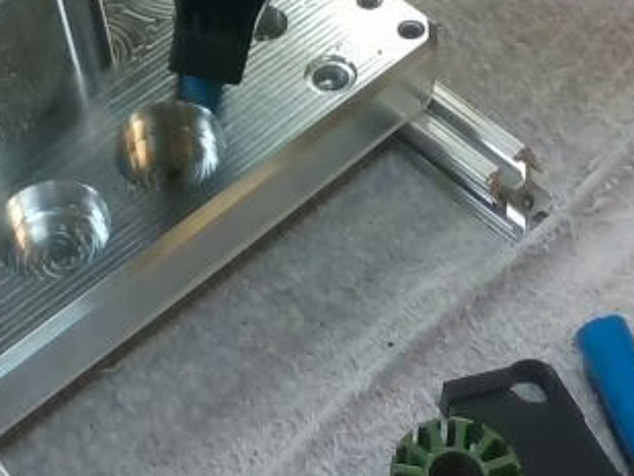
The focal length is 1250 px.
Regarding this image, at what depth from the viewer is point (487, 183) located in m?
0.458

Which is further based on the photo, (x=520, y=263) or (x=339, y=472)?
(x=520, y=263)

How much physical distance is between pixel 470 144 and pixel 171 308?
0.414 feet

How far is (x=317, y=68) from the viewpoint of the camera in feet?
1.452

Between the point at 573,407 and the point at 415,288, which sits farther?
the point at 415,288

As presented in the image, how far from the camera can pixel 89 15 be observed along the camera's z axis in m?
0.430

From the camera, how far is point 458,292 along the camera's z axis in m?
0.454

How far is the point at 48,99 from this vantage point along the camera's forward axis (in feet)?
1.449

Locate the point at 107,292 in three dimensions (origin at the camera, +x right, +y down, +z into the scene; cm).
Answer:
(-6.8, 1.8, 40.1)

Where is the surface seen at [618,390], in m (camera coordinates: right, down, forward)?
(0.097, 0.049, 0.419)

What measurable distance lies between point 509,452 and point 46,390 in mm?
148

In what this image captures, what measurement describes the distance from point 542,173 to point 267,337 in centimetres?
12.6

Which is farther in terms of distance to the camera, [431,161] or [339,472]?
[431,161]

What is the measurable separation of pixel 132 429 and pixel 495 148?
0.544 ft

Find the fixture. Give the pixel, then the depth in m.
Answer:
(308, 89), 0.438 m

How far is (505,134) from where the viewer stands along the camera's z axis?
0.468 metres

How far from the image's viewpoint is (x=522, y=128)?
497 mm

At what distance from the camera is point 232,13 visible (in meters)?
0.333
